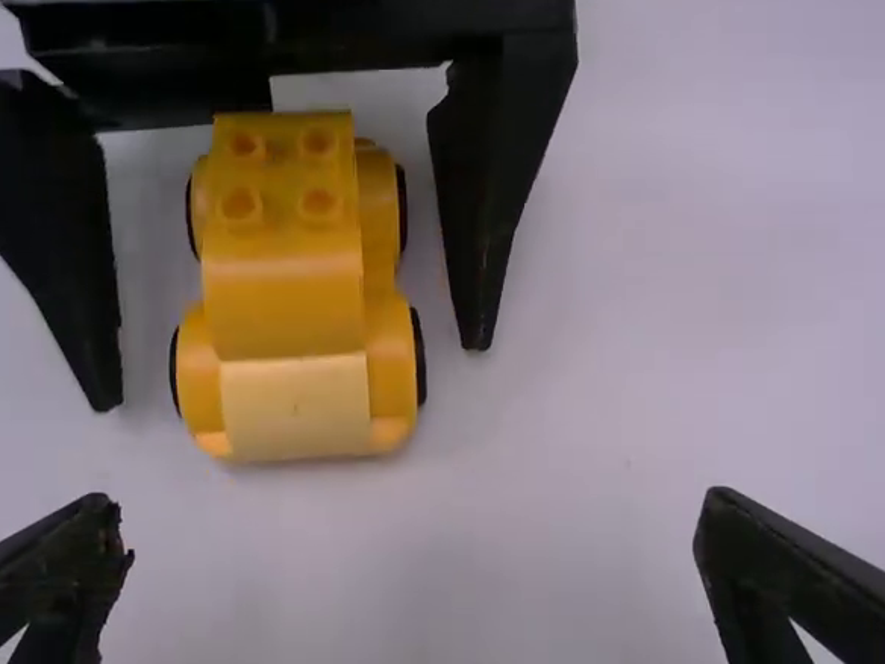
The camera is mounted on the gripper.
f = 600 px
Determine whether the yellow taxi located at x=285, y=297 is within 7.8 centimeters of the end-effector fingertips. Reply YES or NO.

YES

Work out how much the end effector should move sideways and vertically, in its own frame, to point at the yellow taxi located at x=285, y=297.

left: 2.6 centimeters, then up: 2.1 centimeters

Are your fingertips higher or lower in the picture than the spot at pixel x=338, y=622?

higher

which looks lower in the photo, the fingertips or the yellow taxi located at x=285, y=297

the fingertips

